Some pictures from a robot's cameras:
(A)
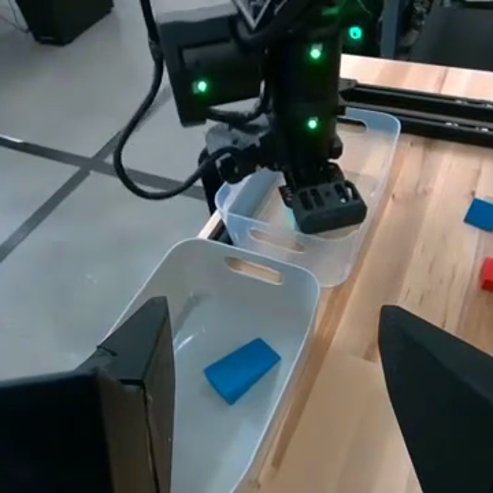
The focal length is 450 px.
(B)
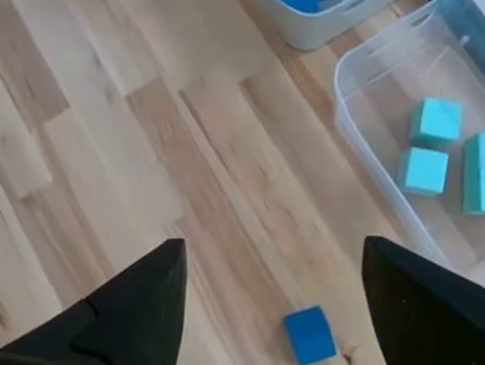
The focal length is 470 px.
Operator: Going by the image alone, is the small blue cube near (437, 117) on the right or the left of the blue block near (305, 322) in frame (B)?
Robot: Right.
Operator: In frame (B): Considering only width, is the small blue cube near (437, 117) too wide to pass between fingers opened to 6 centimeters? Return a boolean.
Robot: False
